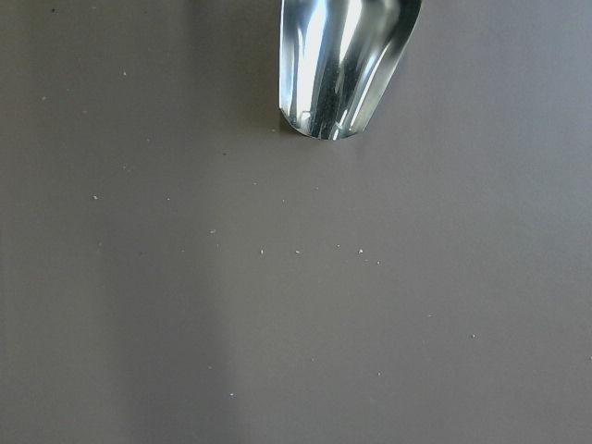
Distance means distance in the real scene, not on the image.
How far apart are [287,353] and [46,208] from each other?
0.225 m

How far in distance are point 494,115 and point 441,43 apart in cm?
7.2

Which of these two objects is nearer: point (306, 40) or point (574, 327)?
point (306, 40)

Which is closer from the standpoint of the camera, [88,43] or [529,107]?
[88,43]

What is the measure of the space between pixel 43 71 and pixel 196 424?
0.307 meters

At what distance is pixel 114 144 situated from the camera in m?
0.335

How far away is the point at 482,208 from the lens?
1.160 ft

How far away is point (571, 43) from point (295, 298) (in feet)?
1.002

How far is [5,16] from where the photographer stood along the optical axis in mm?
323

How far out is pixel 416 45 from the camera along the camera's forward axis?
0.340 meters

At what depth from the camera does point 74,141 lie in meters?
0.333

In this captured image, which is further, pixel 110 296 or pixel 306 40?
pixel 110 296

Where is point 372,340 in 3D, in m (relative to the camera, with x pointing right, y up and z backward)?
(0.063, -0.101, -0.358)

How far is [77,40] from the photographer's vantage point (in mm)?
327

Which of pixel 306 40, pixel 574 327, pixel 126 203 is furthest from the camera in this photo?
pixel 574 327

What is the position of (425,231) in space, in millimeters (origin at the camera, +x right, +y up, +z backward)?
(106, -9, -353)

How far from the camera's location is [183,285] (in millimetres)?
347

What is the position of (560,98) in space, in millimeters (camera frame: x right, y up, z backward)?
(215, 100, -349)

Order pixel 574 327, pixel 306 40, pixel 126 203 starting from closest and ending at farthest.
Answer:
pixel 306 40 → pixel 126 203 → pixel 574 327

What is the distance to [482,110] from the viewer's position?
347 millimetres

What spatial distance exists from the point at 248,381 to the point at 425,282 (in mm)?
169

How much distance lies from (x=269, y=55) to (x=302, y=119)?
58mm

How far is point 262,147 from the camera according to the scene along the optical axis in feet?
1.117
